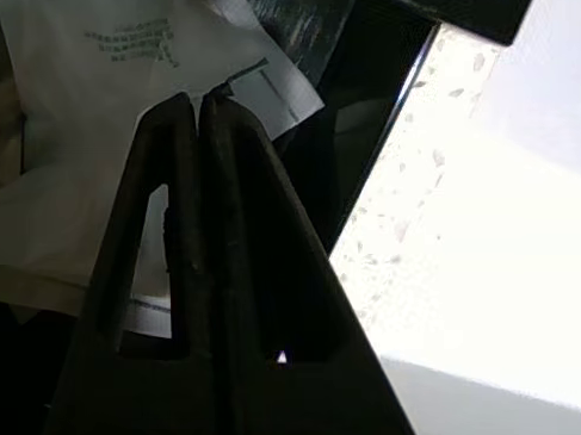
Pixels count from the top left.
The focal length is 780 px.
Query: distance from camera to the spot at (493, 348), in mm? Roughly is fine.
Result: 442
Query: I'd like to know which is nearer the camera: the spot at (504, 187) or the spot at (438, 130).
Result: spot at (438, 130)
Query: Between the spot at (296, 129) and the spot at (13, 129), what's the distance, in mm? Roughly is fine.
Result: 73
Query: Tell me how far into the scene the spot at (453, 300) sits, measured from the camera. (in mm) Roughly is fine.
Result: 428
